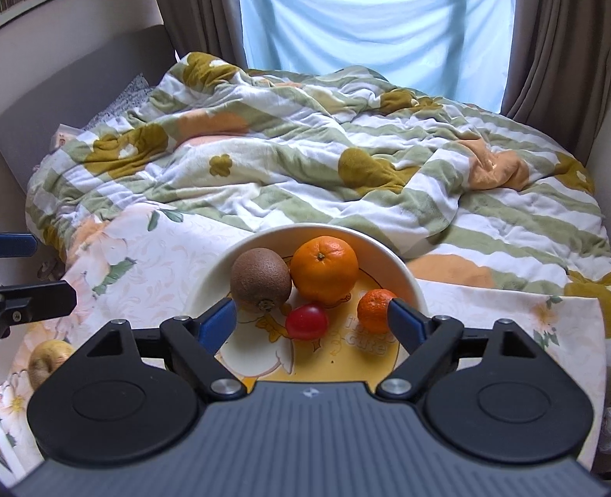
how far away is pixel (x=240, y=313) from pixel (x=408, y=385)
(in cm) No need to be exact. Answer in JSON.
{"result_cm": 21}

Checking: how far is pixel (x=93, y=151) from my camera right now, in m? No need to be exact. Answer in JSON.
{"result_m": 0.73}

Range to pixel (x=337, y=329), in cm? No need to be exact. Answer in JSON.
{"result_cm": 24}

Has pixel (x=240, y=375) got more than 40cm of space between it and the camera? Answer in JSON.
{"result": false}

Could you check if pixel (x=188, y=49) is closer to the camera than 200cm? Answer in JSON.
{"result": true}

